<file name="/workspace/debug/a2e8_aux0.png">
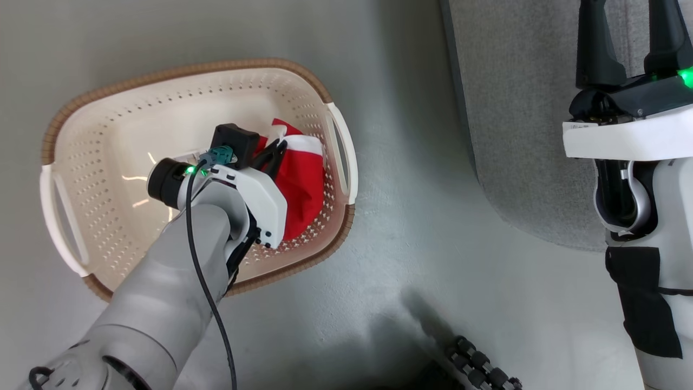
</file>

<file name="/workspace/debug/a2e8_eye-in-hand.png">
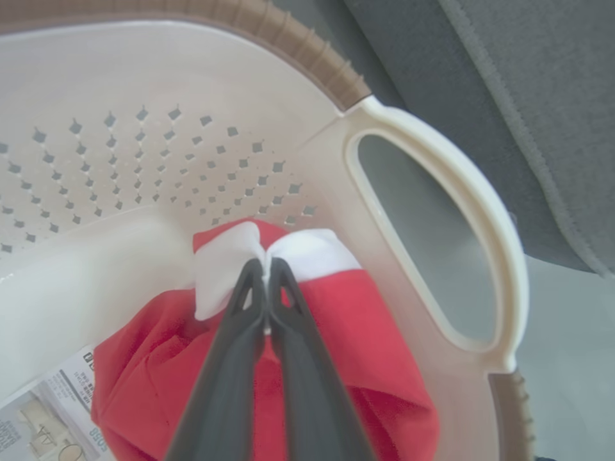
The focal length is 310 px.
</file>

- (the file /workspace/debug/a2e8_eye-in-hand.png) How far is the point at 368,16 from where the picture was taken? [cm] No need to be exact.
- 24 cm
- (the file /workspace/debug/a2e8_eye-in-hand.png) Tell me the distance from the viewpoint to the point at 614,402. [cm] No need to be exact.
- 52 cm
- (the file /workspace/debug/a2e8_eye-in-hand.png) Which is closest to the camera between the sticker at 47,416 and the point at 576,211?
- The sticker at 47,416
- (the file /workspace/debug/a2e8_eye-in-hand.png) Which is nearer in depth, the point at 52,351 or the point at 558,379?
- The point at 52,351
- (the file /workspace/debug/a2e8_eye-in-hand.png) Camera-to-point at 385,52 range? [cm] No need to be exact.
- 24 cm
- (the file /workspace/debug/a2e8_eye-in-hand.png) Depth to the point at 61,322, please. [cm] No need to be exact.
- 18 cm
